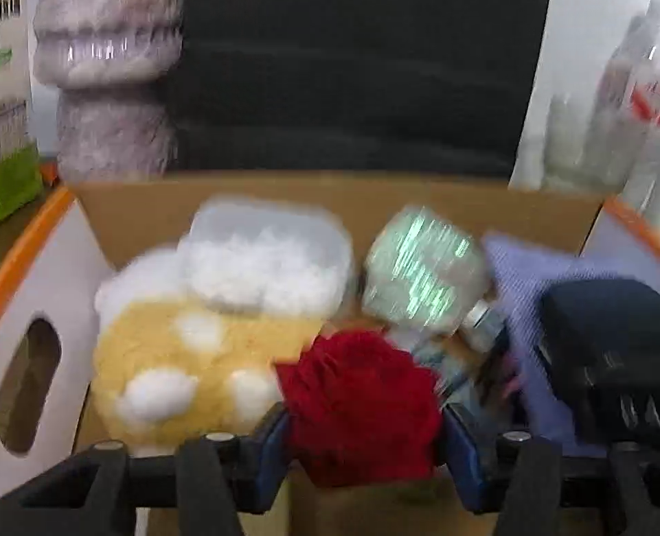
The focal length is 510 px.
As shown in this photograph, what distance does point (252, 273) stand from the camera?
19.8cm

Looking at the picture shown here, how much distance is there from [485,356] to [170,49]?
31.1cm

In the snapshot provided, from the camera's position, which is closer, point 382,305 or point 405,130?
point 382,305

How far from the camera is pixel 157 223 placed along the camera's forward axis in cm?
26.8

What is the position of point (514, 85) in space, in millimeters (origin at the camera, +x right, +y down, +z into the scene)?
(130, -132, 334)

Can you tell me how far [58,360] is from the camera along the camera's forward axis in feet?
0.656

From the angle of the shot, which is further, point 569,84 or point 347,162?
point 569,84

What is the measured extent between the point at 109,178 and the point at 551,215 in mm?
338

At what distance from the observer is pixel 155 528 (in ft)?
0.530

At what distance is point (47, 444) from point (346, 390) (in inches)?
5.10

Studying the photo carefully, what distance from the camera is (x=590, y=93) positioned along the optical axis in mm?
435

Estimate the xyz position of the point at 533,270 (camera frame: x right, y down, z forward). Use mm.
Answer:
(105, 1, 250)

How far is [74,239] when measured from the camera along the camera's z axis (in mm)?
233

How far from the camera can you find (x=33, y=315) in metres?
0.189

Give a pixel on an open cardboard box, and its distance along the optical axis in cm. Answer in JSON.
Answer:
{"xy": [335, 197], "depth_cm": 27.2}

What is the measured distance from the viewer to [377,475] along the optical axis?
0.127 meters

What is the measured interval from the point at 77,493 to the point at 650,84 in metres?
0.490

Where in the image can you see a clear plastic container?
(266,255)

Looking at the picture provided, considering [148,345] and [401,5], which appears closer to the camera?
[148,345]

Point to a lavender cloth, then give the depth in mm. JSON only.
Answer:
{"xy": [520, 269], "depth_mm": 248}
